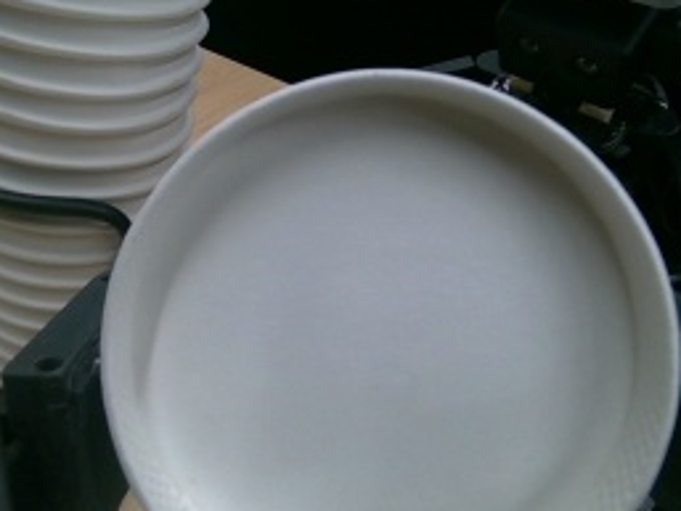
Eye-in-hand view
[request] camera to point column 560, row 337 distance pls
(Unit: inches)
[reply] Its depth is about 2.9 in.
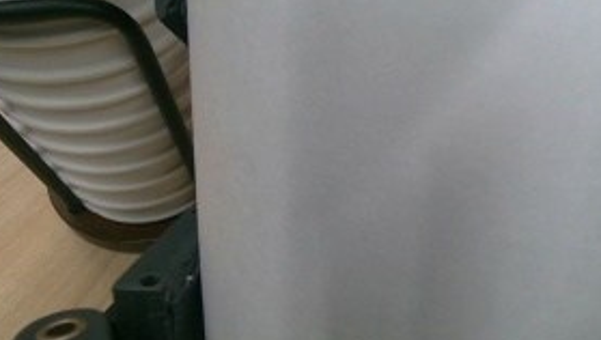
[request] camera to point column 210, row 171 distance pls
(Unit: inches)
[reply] Its depth is about 2.5 in.
